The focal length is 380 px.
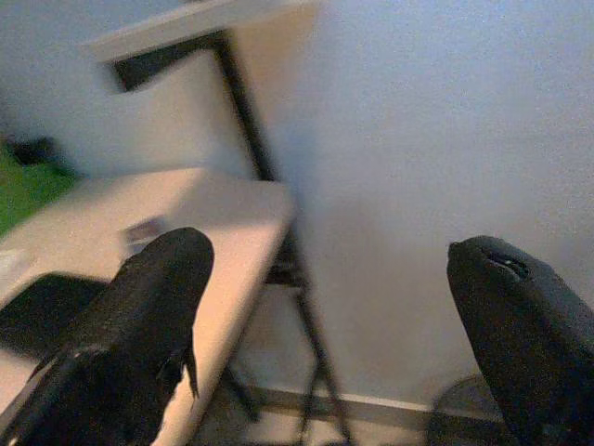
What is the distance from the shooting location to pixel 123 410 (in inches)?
2.40

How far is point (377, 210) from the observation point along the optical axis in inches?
19.22

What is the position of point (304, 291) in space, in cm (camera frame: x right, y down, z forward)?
(0.7, 9.6, 52.1)

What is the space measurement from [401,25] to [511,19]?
0.091 m

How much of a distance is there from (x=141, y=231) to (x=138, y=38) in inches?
8.62

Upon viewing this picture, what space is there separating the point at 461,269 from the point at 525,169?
37.5 cm

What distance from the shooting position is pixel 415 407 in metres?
0.795

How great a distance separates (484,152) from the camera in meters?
0.403

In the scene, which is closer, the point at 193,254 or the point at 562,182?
the point at 193,254

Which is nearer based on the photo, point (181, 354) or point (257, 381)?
point (181, 354)

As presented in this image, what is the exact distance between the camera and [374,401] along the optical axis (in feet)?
2.718

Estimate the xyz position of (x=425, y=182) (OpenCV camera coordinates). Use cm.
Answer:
(14.7, -4.5, 44.6)

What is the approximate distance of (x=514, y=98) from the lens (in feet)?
1.186

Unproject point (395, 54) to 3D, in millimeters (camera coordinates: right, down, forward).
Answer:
(92, -160, 363)

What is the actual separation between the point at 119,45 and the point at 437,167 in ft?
1.102

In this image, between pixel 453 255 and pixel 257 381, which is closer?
pixel 453 255

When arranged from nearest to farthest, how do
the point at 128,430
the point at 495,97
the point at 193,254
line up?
the point at 128,430 → the point at 193,254 → the point at 495,97

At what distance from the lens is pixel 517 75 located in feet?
1.142

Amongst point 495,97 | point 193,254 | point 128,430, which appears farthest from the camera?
point 495,97

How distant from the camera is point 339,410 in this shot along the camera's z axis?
0.762 metres

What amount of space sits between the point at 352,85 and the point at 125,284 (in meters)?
0.365

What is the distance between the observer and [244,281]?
31.1cm

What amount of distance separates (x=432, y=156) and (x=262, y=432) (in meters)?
0.754
